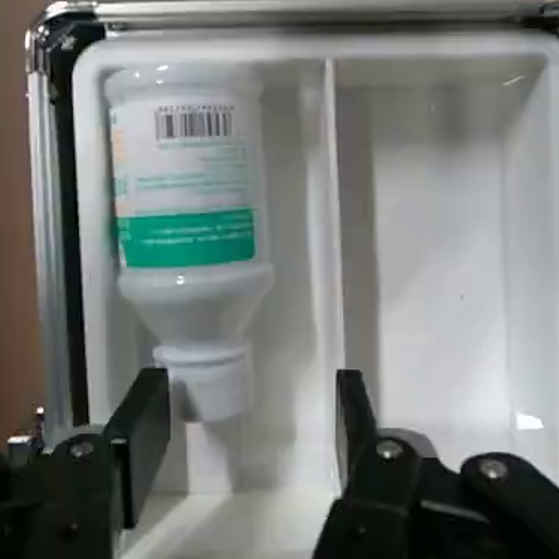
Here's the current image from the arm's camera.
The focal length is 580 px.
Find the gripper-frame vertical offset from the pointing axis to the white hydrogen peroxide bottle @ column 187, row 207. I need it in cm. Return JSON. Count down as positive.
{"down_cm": -5.1}
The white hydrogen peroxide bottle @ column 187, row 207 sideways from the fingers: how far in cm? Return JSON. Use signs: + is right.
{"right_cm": -1.8}
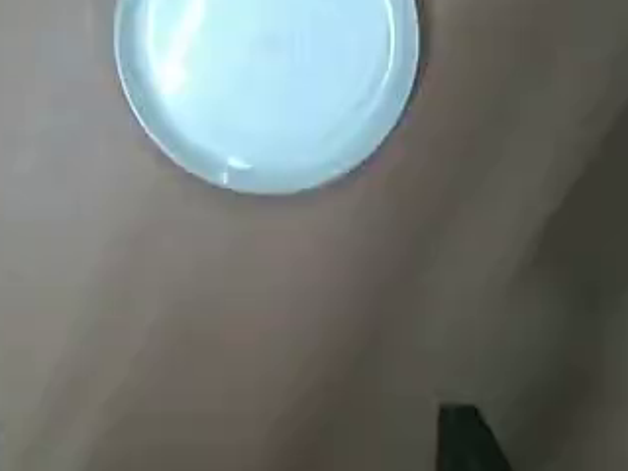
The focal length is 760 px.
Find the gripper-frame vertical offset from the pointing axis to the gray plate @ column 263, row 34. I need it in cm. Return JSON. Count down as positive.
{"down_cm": -9.2}
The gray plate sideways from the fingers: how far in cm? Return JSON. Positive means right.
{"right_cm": 0.6}
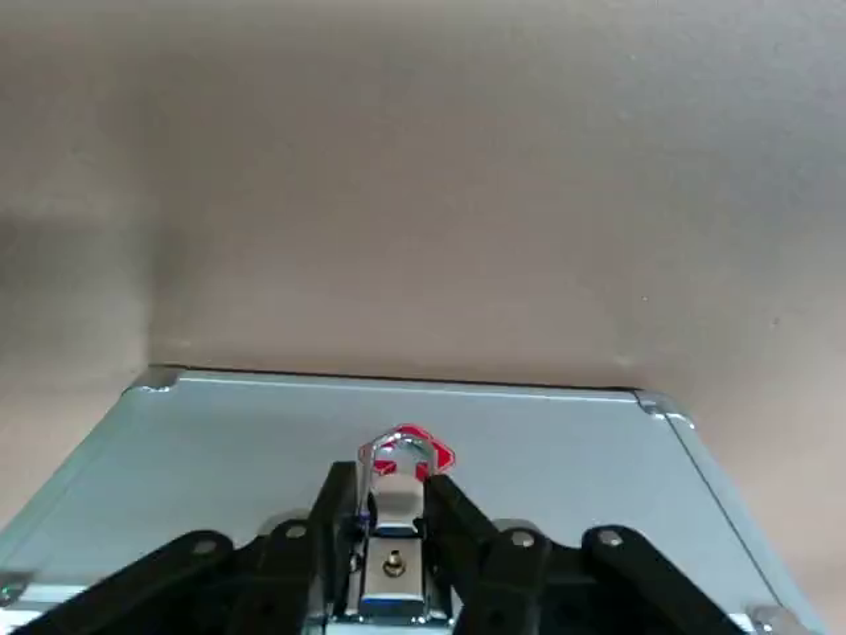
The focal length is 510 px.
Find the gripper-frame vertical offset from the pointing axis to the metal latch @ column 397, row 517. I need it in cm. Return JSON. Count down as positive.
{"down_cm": 0.6}
